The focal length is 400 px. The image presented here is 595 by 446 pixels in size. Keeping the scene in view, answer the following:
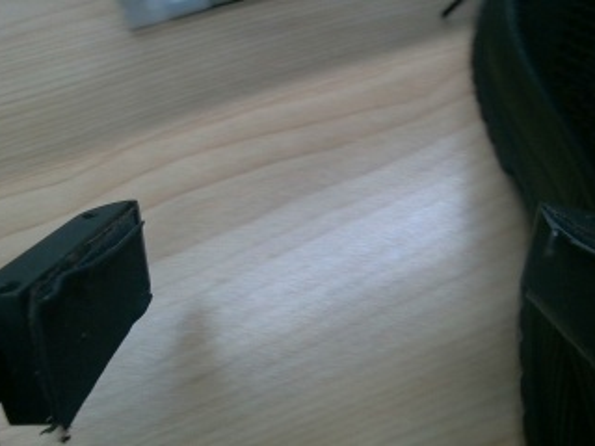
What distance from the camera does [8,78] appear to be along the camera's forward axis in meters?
0.159

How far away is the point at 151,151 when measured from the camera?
0.144 metres

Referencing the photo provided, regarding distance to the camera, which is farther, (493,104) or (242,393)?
(493,104)

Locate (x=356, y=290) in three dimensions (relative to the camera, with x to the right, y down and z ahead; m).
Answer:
(0.018, 0.021, 0.121)

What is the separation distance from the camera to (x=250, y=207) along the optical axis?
5.27 inches

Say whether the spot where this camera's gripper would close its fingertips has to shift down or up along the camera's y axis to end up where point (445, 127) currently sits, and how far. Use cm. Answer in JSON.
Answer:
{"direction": "up", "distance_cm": 4.2}

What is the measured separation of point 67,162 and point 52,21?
0.076 m

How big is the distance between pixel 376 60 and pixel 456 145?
50 millimetres

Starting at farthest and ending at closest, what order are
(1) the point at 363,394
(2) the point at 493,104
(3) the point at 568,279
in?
(2) the point at 493,104, (1) the point at 363,394, (3) the point at 568,279

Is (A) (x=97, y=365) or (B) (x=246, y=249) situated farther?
(B) (x=246, y=249)

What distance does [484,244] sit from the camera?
12.8cm

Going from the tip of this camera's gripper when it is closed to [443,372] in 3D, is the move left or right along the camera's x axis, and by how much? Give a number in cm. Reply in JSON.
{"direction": "right", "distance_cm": 2.7}

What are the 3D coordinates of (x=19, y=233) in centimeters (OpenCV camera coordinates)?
(-8.9, 0.3, 13.0)

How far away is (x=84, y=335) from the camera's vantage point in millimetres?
71

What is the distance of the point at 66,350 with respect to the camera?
66 mm

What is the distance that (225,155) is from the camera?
0.470 feet

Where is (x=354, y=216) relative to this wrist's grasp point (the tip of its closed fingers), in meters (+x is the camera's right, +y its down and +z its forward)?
(0.005, -0.009, 0.020)

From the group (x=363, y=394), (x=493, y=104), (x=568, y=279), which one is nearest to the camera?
(x=568, y=279)

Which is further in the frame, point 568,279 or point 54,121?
point 54,121

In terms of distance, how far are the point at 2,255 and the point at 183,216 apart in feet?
0.183

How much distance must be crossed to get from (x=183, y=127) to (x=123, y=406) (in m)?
0.093

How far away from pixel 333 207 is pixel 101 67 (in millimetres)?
110

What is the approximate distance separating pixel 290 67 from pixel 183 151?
5.6 cm

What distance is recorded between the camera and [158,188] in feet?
0.450

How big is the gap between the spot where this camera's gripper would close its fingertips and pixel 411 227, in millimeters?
30

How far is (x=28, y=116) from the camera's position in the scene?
151 millimetres

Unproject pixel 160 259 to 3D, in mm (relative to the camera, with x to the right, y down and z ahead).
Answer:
(-42, 11, 126)
